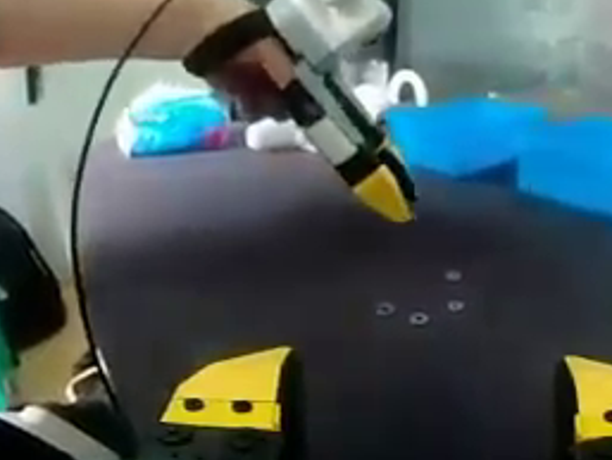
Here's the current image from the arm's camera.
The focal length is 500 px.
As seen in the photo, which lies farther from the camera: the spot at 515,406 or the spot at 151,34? The spot at 151,34.
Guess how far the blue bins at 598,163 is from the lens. Around 13.5 in.
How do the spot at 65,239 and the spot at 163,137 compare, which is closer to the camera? The spot at 163,137.
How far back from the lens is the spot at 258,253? Around 13.8 in.
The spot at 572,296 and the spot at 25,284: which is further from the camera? The spot at 25,284.
